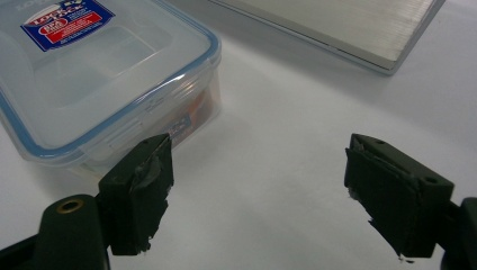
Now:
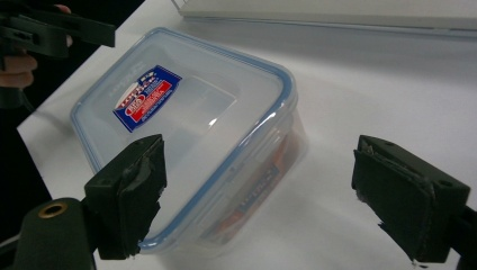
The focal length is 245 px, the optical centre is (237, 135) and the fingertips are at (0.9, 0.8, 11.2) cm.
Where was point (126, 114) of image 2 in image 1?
[40, 32]
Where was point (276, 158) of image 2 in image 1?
[191, 108]
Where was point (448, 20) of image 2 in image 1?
[339, 42]
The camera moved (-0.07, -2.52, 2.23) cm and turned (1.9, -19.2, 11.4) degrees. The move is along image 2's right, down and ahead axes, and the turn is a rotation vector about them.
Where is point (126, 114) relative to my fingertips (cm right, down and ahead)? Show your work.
In image 1: (40, 32)
Lens distortion: small
Corrected for the turn = (40, 32) rotated by (-1.9, 19.2, -11.4) degrees = (139, 85)
Parallax in y = 85 − 114 = -29 px
Pixels from centre = 85 − 135 = -50 px
Depth = (focal length × move down − pixels from centre × move ahead) / parallax = (245 × (-2.52) − (-50) × 2.23) / (-29) = (-617.4 − (-111.5)) / (-29) = -505.9 / (-29) = 17.4 cm
Right of the camera = (x − centre x) × depth / focal length = (126 − 237) × 17.4 / 245 = -7.9 cm
Down from the camera = (y − centre y) × depth / focal length = (114 − 135) × 17.4 / 245 = -1.5 cm
Offset = (right, down, depth) − fingertips = (-7.9, -1.5, 17.4) − (0.9, 0.8, 11.2) = (-8.8, -2.3, 6.2) cm
Between the fingers? no
